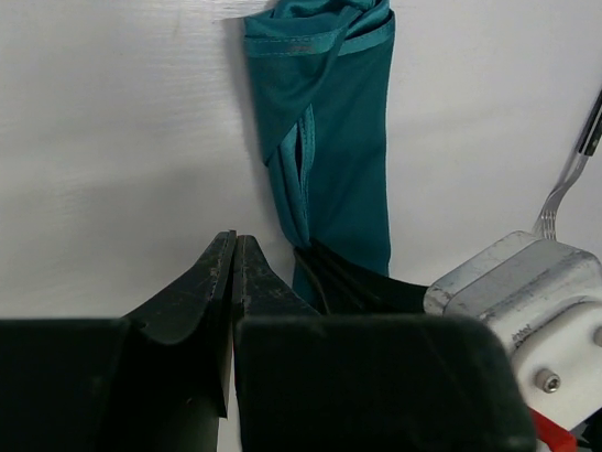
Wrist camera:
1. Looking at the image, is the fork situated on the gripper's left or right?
The answer is right.
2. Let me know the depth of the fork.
412 mm from the camera.
